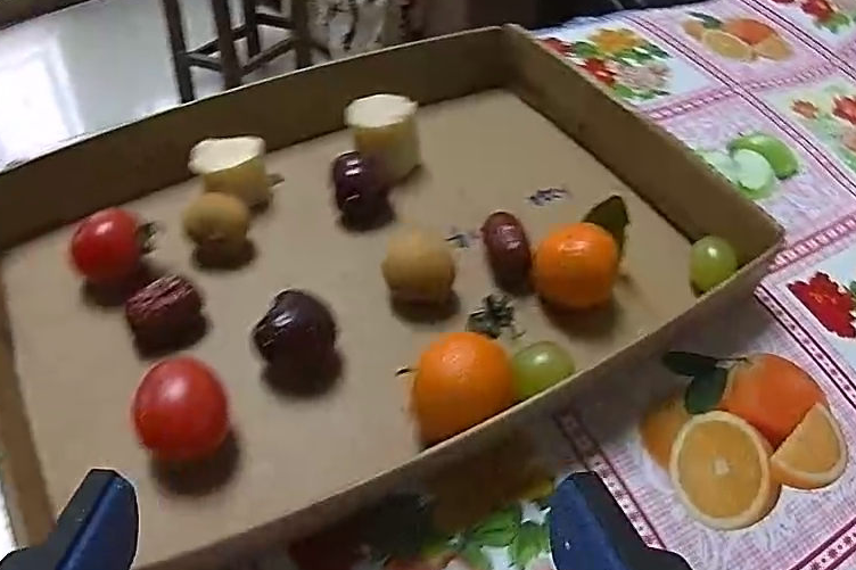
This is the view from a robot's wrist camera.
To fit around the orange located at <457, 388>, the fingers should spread 32 mm.
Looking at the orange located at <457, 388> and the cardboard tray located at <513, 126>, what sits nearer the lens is the orange.
